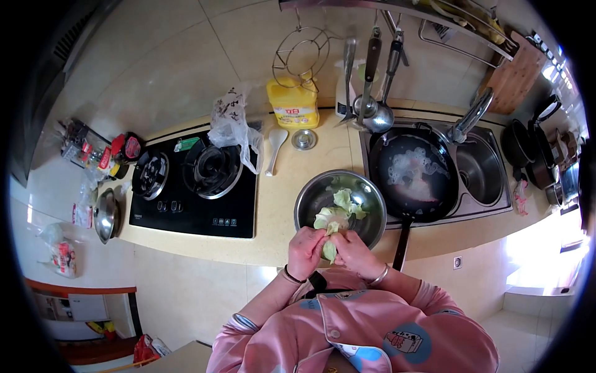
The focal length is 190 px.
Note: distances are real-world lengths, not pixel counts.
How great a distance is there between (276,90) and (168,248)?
0.724 metres

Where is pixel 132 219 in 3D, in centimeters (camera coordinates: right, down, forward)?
(-84.9, 16.0, 66.8)

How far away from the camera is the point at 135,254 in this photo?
56.13 inches

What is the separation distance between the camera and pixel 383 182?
0.622 meters

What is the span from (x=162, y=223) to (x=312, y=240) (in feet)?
2.230

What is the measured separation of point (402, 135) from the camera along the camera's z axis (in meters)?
0.664

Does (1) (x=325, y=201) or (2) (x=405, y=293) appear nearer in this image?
(2) (x=405, y=293)

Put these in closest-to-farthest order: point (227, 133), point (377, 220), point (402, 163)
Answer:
point (377, 220)
point (227, 133)
point (402, 163)

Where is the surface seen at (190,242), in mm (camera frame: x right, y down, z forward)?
(-424, 208, 616)

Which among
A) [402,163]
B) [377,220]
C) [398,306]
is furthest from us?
[402,163]

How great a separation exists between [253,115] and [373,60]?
480mm

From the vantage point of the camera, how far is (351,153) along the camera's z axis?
62.7cm

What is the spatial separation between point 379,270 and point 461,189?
0.530m

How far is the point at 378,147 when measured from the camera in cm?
65.0

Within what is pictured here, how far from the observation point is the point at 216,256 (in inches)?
23.06

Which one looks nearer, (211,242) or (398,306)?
(398,306)

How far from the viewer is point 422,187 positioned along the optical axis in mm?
588

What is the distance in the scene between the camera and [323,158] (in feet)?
2.079

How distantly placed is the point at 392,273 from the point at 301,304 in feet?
0.625

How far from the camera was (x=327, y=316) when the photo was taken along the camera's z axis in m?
0.247

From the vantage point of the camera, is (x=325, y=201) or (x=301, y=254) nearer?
(x=301, y=254)

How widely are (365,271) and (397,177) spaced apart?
400mm

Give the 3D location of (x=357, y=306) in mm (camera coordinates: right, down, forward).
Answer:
(87, 186, 249)
